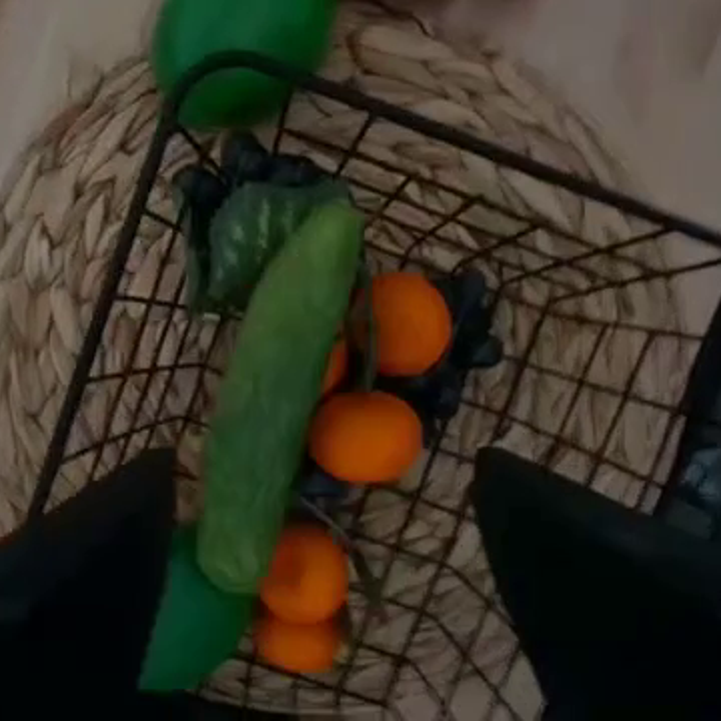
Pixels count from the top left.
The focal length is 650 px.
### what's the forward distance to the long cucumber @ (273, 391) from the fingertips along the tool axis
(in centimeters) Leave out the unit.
10.5

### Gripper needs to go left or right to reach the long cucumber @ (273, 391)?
left

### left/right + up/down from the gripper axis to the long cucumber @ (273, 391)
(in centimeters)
left by 1.0; down by 2.7

